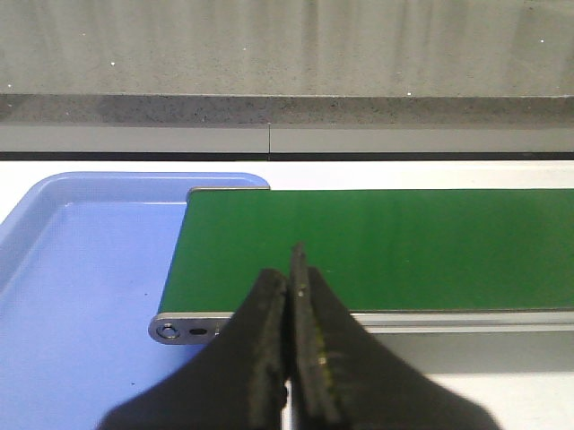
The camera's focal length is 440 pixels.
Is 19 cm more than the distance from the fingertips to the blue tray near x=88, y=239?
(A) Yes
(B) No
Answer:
(B) No
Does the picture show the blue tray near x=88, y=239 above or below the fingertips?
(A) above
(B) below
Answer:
(A) above
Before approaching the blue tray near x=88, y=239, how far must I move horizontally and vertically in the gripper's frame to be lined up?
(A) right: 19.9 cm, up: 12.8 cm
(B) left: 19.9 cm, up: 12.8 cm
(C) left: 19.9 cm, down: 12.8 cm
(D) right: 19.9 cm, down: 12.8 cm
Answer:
(C) left: 19.9 cm, down: 12.8 cm
